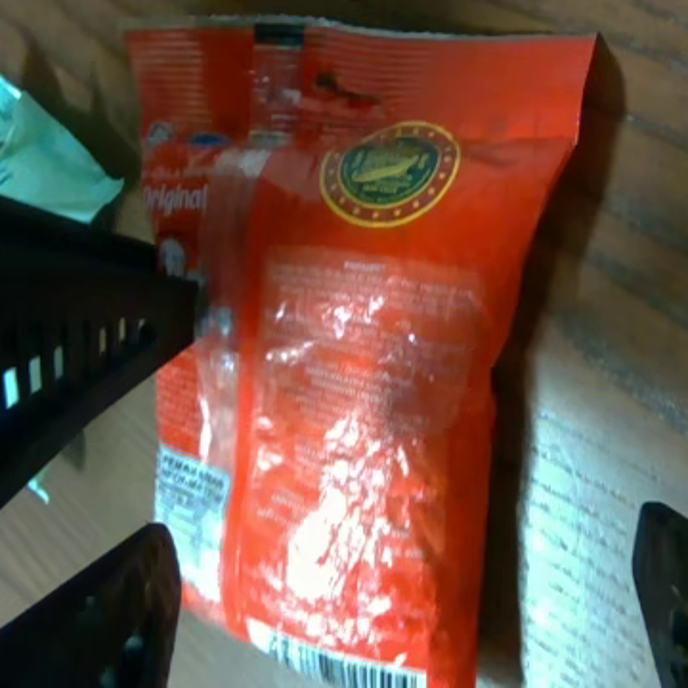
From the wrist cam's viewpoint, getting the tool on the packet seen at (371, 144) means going up.
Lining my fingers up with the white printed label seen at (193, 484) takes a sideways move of 0.05 m left.
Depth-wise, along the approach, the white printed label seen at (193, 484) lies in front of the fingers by 0.05 m.
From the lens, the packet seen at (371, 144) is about 0.13 m away.
